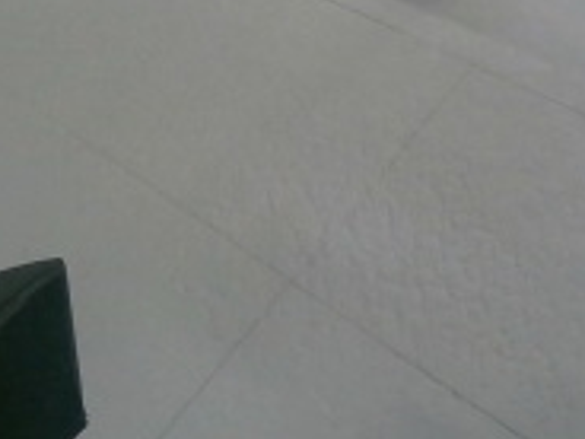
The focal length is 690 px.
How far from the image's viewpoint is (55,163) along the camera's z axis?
23.3 centimetres

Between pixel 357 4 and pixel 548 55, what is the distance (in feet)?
0.225

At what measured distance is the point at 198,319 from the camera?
19.4 cm

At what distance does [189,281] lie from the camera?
201 millimetres

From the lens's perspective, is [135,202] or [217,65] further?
[217,65]

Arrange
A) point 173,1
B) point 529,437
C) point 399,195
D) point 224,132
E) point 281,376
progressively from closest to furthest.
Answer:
1. point 529,437
2. point 281,376
3. point 399,195
4. point 224,132
5. point 173,1

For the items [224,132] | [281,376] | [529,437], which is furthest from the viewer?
[224,132]

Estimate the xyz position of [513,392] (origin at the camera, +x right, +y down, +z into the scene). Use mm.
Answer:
(55, 43, 167)

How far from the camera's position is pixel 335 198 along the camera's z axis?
0.673ft

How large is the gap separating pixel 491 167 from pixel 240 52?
0.317ft

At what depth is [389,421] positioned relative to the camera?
0.556 feet

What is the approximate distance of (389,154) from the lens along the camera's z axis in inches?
8.24

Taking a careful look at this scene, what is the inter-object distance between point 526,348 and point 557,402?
15 millimetres

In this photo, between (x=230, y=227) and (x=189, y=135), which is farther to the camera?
(x=189, y=135)

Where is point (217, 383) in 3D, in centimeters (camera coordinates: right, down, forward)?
(-1.9, 4.3, 18.4)

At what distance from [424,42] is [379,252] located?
7.9 cm

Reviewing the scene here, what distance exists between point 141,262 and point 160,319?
0.020m

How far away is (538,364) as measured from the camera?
6.63 inches

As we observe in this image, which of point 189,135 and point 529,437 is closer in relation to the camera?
point 529,437

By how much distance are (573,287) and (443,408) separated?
4.8cm

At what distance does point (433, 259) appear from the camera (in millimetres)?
189

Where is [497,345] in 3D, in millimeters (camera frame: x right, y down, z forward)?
(53, 32, 173)

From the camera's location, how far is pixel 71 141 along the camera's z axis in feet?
0.777
